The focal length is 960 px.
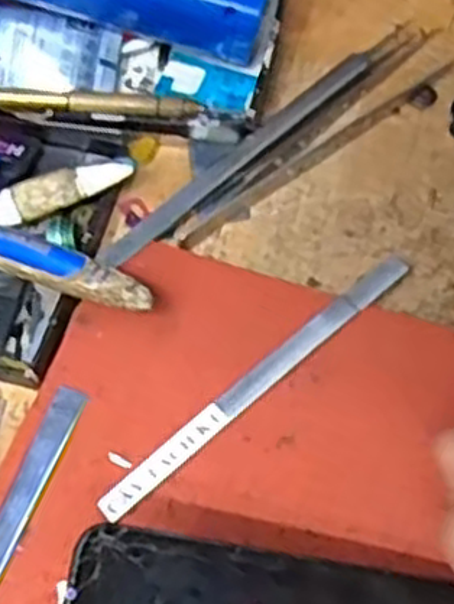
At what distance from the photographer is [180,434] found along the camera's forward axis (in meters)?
0.311

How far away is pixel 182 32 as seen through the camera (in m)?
0.366

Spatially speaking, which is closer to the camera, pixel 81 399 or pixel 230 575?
pixel 230 575

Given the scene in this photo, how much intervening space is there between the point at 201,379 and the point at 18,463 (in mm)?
66

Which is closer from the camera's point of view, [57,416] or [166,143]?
[57,416]

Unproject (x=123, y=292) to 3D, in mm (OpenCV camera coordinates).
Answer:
(-33, -3, 311)

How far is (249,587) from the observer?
248 millimetres

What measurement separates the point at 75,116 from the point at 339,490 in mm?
171

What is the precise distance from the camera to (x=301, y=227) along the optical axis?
346mm

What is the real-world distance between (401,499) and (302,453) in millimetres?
34

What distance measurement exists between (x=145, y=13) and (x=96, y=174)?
70 mm

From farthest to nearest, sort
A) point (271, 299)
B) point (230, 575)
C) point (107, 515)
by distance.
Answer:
point (271, 299)
point (107, 515)
point (230, 575)

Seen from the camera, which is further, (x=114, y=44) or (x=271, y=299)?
(x=114, y=44)

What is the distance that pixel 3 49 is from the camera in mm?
369

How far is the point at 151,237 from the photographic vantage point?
34.6 cm

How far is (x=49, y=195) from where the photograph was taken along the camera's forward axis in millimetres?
340

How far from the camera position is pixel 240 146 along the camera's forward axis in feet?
1.169

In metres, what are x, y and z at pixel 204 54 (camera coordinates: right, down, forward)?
(-0.009, -0.098, 0.374)

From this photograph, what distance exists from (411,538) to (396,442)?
30 mm

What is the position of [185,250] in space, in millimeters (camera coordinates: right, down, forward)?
(-15, -18, 344)

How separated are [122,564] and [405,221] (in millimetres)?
163

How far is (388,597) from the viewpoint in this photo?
0.253m

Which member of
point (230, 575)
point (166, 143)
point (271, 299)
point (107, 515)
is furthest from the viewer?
point (166, 143)
